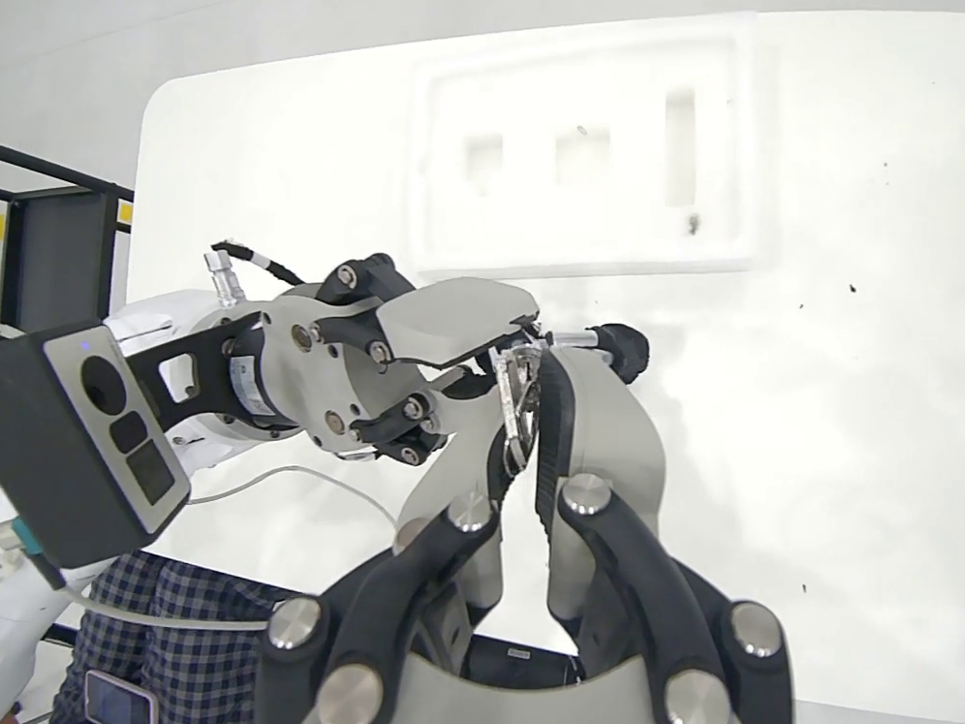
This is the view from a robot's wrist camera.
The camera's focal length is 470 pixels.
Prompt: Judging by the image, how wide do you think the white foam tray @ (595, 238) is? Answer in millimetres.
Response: 318 millimetres.

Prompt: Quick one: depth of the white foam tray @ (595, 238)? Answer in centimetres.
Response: 40.0 centimetres.

